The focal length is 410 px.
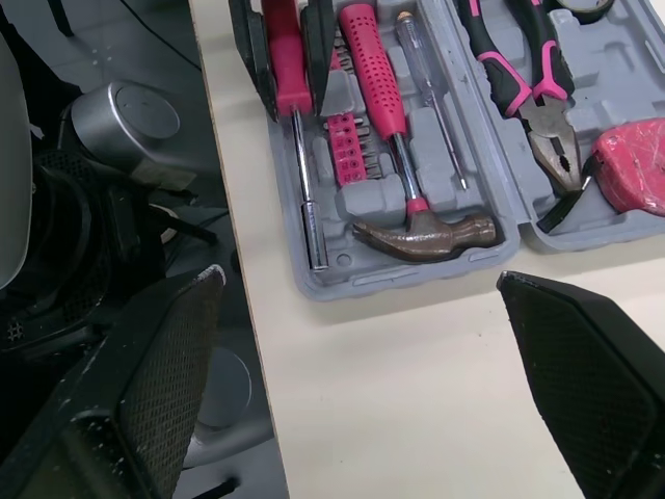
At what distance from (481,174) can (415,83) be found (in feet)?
0.246

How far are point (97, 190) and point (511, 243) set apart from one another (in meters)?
0.255

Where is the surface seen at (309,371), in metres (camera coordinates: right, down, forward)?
(-0.013, 0.063, 0.212)

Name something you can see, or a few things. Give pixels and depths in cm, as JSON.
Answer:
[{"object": "case", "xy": [395, 279], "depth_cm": 20.1}]

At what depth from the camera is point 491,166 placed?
217 millimetres

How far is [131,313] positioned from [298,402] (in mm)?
154

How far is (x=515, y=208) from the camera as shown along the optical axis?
210 millimetres

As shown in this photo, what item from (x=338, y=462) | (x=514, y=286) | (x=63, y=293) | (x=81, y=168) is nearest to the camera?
(x=514, y=286)

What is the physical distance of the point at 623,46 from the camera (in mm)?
250

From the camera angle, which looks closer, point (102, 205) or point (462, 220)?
point (462, 220)

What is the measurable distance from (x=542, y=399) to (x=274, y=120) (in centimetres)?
19.4

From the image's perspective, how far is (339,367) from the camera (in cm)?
21.1

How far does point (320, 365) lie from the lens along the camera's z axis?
0.212 metres

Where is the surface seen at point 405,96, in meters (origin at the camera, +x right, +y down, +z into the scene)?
(0.044, -0.095, 0.249)

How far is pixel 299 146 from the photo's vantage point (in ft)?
0.722

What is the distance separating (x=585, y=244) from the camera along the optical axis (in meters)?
0.200

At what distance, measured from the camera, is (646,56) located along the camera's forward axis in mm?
243

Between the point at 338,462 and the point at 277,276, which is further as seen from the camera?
the point at 277,276
